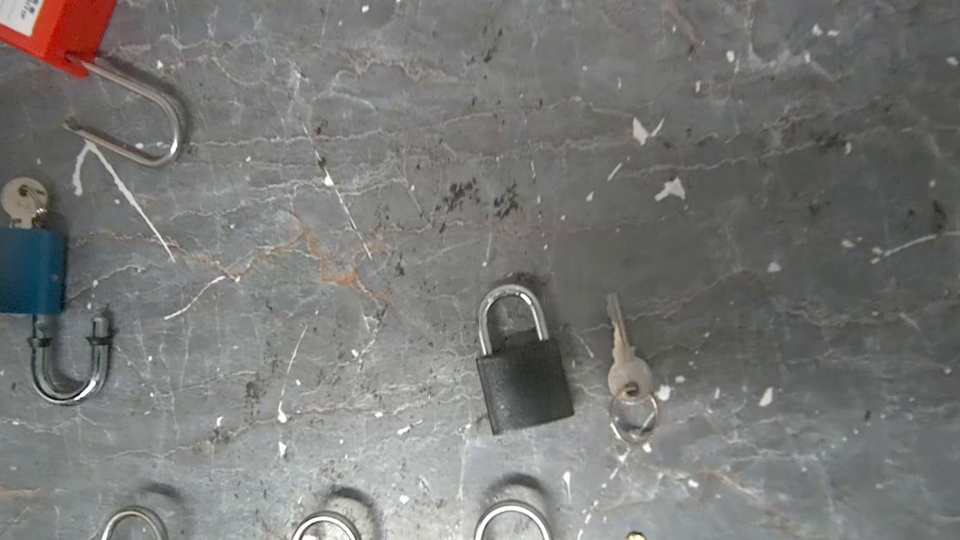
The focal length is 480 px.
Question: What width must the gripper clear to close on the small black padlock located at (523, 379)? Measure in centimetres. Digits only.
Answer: 3.0

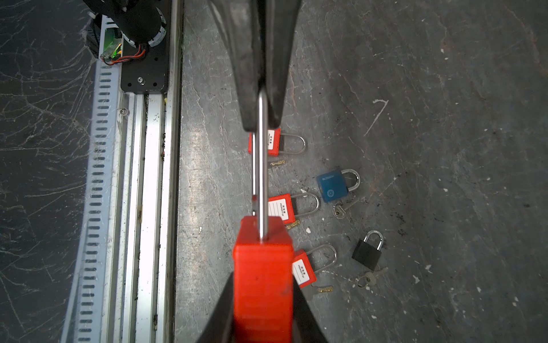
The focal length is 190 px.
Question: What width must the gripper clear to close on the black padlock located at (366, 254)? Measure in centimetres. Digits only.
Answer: 3.5

